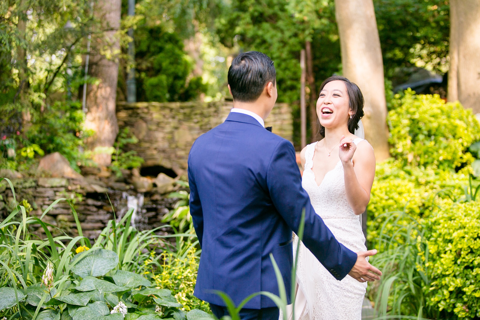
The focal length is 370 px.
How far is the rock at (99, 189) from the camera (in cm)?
752.7
